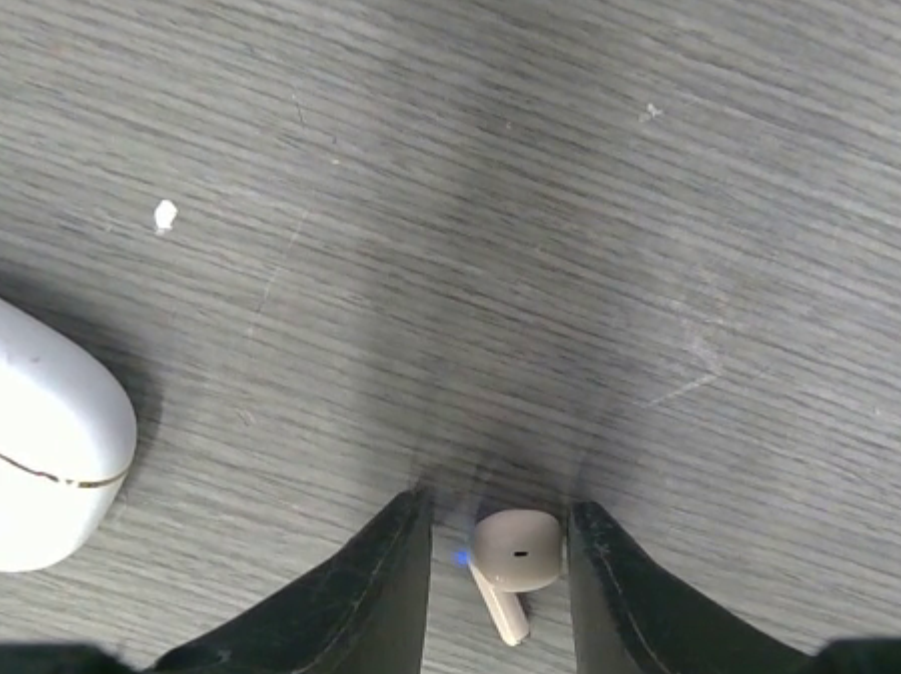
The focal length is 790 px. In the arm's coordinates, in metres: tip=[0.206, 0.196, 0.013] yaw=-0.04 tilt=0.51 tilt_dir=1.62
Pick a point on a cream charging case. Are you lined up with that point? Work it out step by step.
Cream charging case: pixel (1, 433)
Where the gripper would land: (494, 517)
Error right in the image ≈ -0.076 m
Error up in the image ≈ 0.025 m
Image right, in the arm's axes = (cos(yaw), sin(yaw)) = (cos(-0.04), sin(-0.04)) = (0.999, -0.040)
Image up, in the arm's axes = (-sin(yaw), cos(yaw)) = (0.040, 0.999)
Move = error right * image right + error up * image up = -0.076 * (0.999, -0.040) + 0.025 * (0.040, 0.999) = (-0.075, 0.028) m
Target = tip + move = (0.206, 0.196) + (-0.075, 0.028) = (0.131, 0.224) m
Distance to move = sqrt((-0.075)^2 + 0.028^2) = 0.080 m
Lined up (within 0.02 m)? 0.080 >= 0.02, so no
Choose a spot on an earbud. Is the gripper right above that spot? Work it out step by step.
Earbud: pixel (517, 549)
Where the gripper would land: (494, 517)
Error right in the image ≈ 0.004 m
Error up in the image ≈ -0.006 m
Image right, in the arm's axes = (cos(yaw), sin(yaw)) = (cos(-0.04), sin(-0.04)) = (0.999, -0.040)
Image up, in the arm's axes = (-sin(yaw), cos(yaw)) = (0.040, 0.999)
Move = error right * image right + error up * image up = 0.004 * (0.999, -0.040) + (-0.006) * (0.040, 0.999) = (0.004, -0.006) m
Target = tip + move = (0.206, 0.196) + (0.004, -0.006) = (0.210, 0.190) m
Distance to move = sqrt(0.004^2 + (-0.006)^2) = 0.007 m
Lined up (within 0.02 m)? 0.007 < 0.02, so yes
